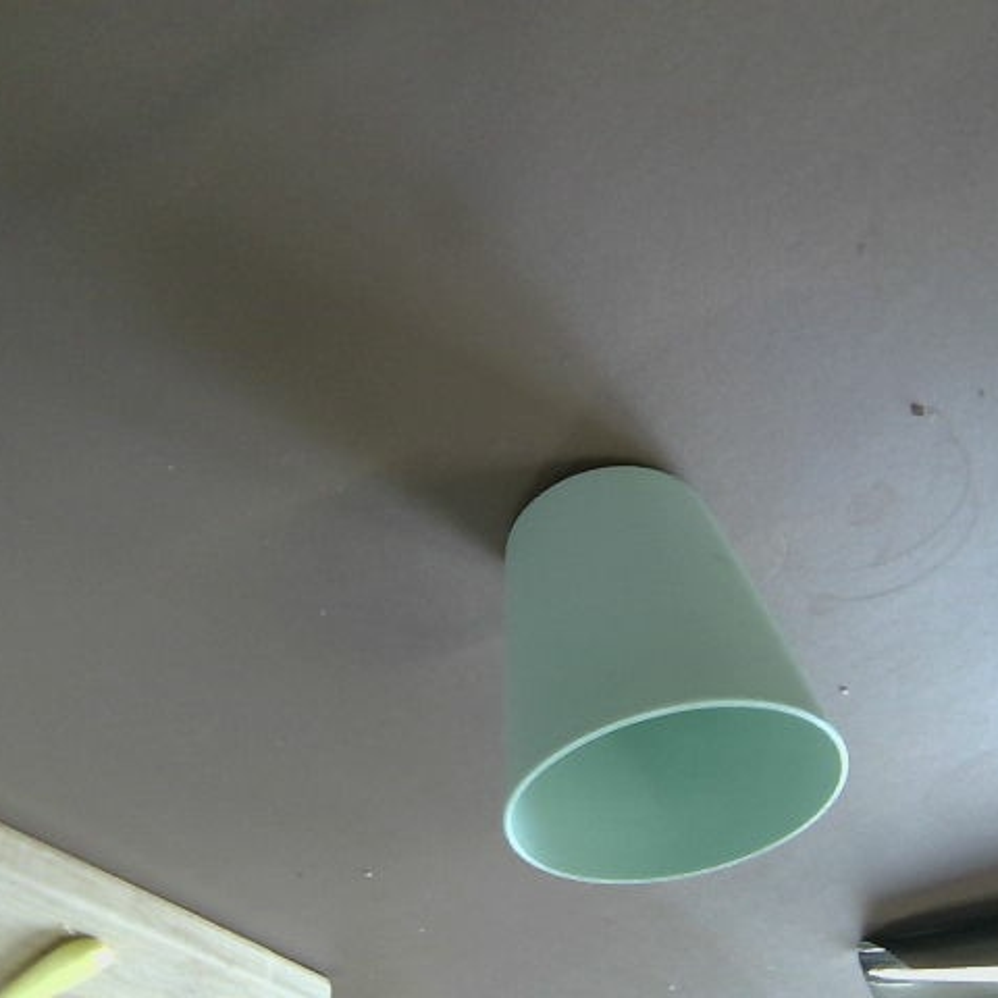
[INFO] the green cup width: 0.064 meters.
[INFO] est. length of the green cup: 0.099 meters.
